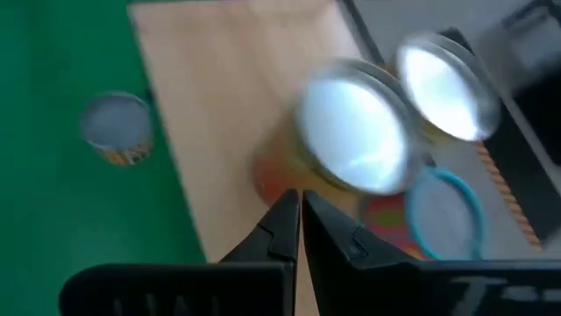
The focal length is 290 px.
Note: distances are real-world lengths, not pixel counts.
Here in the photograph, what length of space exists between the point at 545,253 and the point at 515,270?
2.15 m

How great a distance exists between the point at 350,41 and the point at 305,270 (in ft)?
0.73

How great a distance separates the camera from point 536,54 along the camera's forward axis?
218.0 centimetres

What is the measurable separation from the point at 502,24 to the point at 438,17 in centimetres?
65.3

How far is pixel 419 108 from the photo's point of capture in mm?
154

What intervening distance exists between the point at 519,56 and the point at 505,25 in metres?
0.29

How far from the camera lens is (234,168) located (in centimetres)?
21.2

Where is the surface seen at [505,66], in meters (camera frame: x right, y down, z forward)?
(1.643, -0.649, 2.023)

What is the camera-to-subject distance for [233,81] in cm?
23.4

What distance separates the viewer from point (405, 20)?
73.42 inches

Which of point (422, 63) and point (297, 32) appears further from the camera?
point (297, 32)

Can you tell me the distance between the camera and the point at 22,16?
13.43 inches

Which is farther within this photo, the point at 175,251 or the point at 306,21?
the point at 175,251

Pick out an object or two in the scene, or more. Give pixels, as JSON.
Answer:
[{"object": "blue ring", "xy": [447, 215]}]

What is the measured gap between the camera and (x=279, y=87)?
24.6 centimetres

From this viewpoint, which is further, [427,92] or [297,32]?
[297,32]

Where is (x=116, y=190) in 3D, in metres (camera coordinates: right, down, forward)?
(-0.178, 0.038, 0.313)

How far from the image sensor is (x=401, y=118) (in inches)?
5.95
